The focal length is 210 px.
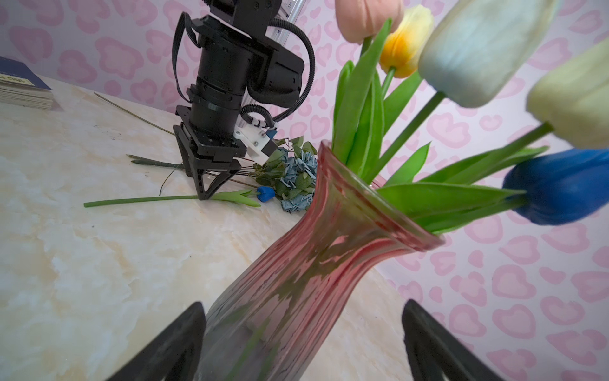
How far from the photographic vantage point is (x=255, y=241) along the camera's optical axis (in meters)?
0.373

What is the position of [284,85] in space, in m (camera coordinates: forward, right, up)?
(0.286, -0.024, 0.133)

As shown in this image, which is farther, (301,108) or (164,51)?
(301,108)

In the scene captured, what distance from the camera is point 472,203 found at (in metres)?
0.105

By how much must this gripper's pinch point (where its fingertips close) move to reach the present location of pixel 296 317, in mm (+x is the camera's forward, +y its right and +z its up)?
(53, -4, -31)

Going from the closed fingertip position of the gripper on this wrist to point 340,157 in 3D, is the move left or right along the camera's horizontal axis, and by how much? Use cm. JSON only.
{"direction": "right", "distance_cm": 2.5}

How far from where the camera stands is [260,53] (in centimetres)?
25.6

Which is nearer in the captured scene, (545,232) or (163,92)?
(545,232)

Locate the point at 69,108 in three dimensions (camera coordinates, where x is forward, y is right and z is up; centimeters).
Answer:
(35.4, -38.8, 13.0)

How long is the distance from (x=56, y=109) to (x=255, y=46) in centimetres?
34.4

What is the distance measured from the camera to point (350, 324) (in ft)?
1.153

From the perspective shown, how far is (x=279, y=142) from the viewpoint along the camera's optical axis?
22.11 inches

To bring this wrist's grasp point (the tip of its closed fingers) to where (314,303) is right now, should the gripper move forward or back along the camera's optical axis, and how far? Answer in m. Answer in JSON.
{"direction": "forward", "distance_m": 0.051}

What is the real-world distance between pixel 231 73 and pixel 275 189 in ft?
1.026

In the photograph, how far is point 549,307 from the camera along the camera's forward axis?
44.2 cm

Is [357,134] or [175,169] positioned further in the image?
[175,169]

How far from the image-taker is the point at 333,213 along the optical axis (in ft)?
0.418

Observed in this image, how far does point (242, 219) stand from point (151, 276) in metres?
0.178

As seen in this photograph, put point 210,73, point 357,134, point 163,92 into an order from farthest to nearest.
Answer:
point 163,92 > point 210,73 > point 357,134

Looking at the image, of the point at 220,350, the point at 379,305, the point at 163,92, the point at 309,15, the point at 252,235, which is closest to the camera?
the point at 220,350

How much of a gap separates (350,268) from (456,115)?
56.0 cm

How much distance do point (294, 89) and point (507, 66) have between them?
252mm

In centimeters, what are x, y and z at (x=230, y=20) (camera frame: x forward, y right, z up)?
(21.4, -7.3, 16.1)

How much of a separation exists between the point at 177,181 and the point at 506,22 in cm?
41.8

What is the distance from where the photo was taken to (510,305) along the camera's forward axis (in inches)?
18.57

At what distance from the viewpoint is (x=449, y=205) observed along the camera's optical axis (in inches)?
4.16

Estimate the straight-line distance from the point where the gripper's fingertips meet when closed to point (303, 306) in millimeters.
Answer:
56
